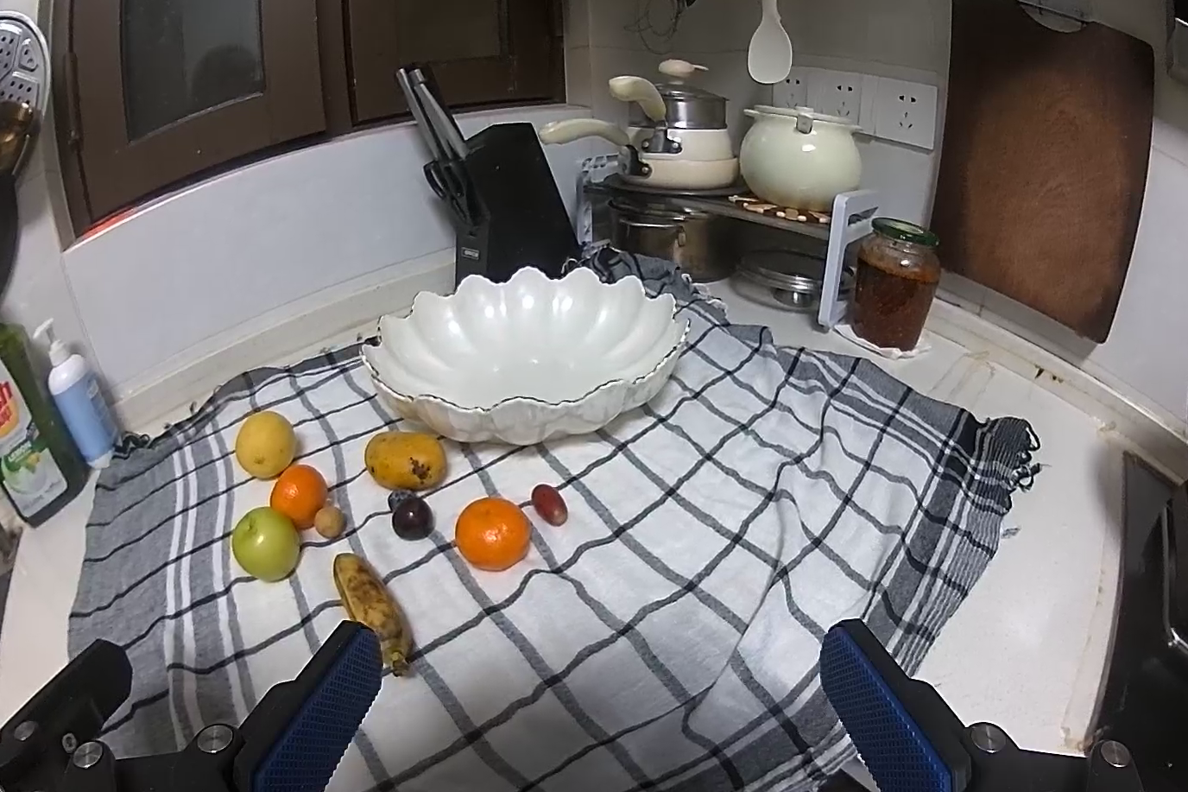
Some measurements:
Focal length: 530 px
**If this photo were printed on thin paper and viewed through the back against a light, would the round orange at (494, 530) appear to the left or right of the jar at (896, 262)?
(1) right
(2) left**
(1) right

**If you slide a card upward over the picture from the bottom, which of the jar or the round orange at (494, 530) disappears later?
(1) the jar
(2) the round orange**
(1) the jar

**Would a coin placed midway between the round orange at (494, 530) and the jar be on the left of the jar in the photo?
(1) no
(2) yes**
(2) yes

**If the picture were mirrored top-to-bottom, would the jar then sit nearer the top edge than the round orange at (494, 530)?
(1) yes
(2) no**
(2) no

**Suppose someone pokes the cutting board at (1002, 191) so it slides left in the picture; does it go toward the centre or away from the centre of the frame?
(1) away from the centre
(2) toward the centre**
(2) toward the centre

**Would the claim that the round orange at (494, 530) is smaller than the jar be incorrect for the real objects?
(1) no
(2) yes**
(1) no

